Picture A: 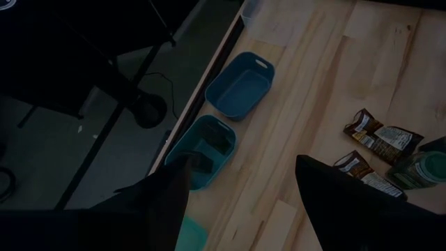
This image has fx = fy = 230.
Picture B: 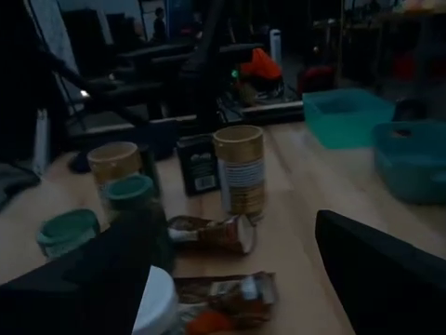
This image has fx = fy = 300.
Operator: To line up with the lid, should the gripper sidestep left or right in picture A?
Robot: right
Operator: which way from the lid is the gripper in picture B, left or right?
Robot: right
